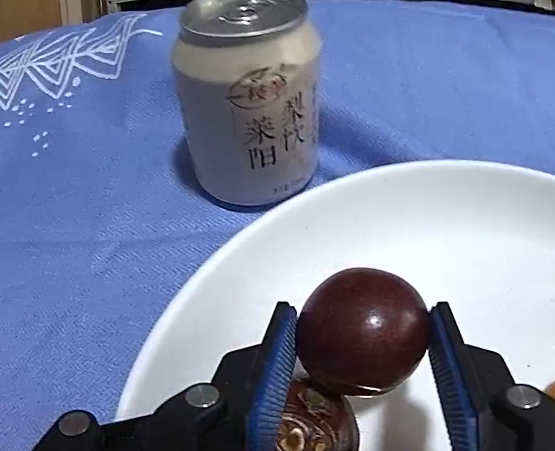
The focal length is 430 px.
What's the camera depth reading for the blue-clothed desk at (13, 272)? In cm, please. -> 19.1 cm, roughly.
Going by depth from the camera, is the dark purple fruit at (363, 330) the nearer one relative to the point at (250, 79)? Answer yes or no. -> Yes
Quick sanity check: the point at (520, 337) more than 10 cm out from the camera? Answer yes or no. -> Yes
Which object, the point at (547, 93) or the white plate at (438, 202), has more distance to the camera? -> the point at (547, 93)
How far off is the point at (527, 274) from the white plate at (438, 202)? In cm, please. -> They're about 5.2 cm apart.
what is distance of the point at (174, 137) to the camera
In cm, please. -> It's 24.3 cm away.
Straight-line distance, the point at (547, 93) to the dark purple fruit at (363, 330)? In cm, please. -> Just about 26.2 cm.
